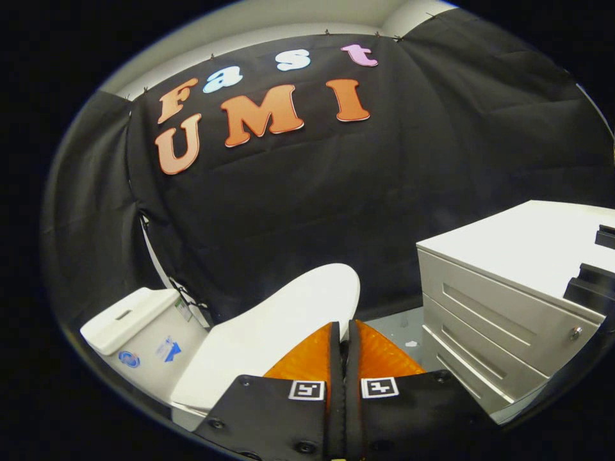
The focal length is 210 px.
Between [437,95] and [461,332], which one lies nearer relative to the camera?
[461,332]

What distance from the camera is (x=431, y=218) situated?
0.931 meters

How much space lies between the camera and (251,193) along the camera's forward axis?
3.158 feet

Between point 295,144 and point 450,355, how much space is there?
3.453ft

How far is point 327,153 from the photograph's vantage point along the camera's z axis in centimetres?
88.5

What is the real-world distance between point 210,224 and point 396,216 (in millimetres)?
963

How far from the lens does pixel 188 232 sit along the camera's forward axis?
105.1 cm

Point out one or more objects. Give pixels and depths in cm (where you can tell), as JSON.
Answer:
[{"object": "white tank", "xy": [138, 333]}, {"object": "white toilet lid", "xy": [273, 333]}, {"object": "white drawer cabinet", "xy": [503, 307], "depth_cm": 15.3}]

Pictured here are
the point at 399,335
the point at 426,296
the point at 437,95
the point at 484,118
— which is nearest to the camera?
the point at 426,296

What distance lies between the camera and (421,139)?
822 mm

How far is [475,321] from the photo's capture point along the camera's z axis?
0.715 ft

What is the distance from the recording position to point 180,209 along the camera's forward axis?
1.003m

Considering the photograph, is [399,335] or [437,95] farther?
[399,335]

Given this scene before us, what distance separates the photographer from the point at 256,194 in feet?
3.156

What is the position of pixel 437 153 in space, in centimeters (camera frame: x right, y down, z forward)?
(63.9, -46.0, 82.9)

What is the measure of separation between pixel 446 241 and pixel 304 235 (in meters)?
0.726

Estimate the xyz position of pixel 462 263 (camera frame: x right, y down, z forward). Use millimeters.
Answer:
(230, 58, 243)

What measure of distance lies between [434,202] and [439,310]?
75.8cm
